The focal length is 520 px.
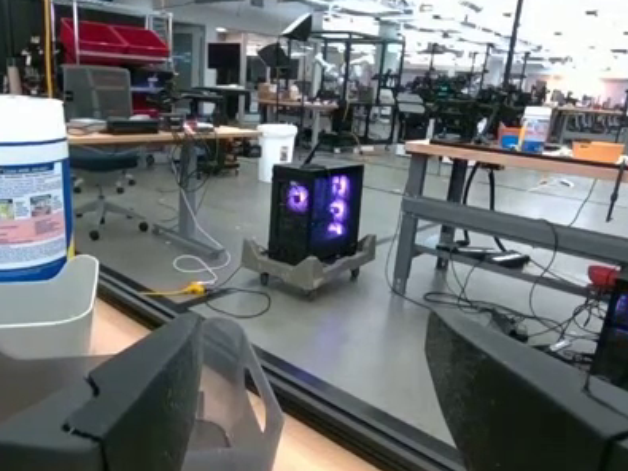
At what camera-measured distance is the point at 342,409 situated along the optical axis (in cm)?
39.0

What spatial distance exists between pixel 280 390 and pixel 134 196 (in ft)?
13.278

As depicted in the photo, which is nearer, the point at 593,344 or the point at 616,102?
the point at 593,344

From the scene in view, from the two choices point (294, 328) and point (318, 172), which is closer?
point (294, 328)

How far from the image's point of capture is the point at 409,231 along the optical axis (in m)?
2.817

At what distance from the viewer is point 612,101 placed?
4.903 metres

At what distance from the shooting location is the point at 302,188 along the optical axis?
2.781 m

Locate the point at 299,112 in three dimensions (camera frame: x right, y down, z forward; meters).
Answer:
(-0.154, -1.212, 5.109)

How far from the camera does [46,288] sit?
441 mm

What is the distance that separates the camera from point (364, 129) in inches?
201.20

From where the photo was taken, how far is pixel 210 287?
2.740 metres

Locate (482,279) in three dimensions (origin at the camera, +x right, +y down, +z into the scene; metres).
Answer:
(0.991, 0.261, 3.177)

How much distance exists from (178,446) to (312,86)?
522.5cm

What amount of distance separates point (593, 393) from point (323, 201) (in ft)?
9.168

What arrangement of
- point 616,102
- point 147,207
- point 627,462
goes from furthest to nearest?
point 616,102, point 147,207, point 627,462

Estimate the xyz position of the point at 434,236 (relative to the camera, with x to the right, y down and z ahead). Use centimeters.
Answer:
(69.3, 0.6, 309.3)

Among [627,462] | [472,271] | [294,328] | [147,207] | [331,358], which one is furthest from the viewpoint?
[147,207]

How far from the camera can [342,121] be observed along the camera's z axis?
510.2 cm

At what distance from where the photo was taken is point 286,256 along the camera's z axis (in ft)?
9.527

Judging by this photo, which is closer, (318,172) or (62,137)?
(62,137)

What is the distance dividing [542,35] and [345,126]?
6.465ft

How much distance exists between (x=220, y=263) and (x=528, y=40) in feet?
12.465

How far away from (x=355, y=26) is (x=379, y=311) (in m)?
3.657
